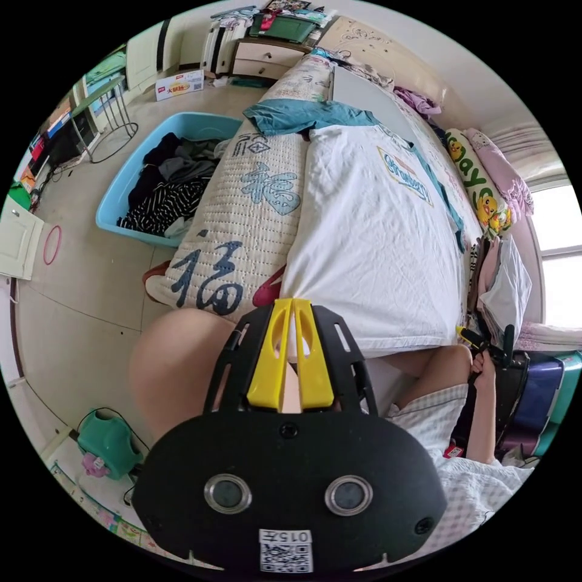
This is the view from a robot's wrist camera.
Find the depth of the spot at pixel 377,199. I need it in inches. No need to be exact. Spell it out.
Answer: Ten inches
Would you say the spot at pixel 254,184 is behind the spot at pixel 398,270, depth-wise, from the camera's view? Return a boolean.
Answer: False
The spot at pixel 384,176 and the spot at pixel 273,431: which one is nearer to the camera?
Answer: The spot at pixel 273,431
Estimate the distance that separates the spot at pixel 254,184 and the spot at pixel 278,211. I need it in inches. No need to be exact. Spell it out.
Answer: Two inches
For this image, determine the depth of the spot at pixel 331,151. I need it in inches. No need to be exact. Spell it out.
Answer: Nine inches
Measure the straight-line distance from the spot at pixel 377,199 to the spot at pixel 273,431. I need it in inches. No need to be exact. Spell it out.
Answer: Fourteen inches
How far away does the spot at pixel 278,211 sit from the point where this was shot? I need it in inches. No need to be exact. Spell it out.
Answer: Eight inches
